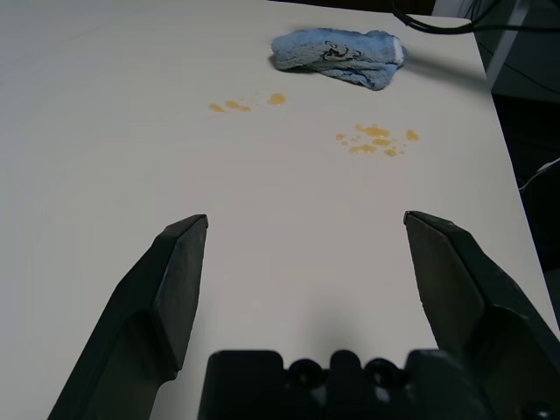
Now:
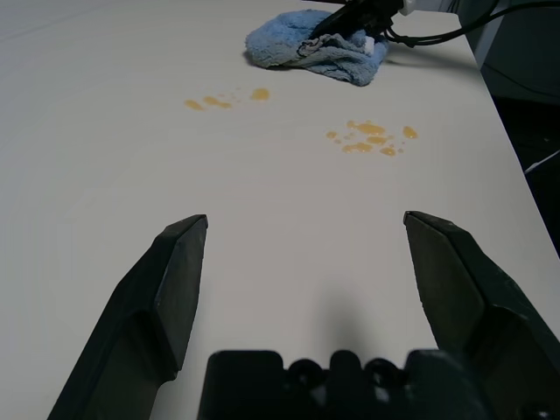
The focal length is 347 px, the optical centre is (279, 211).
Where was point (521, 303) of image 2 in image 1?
on the gripper
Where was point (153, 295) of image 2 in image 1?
on the gripper
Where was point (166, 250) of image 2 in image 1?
on the gripper
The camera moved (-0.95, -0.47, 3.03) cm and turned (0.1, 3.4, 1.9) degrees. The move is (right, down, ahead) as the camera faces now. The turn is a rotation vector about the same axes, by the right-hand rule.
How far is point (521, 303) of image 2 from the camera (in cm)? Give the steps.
In image 1: it moves with the camera, so can't triangulate
Depth by eye ≈ 7.6 cm
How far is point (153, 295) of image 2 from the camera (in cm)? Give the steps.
In image 1: it moves with the camera, so can't triangulate
Depth by eye ≈ 7.7 cm
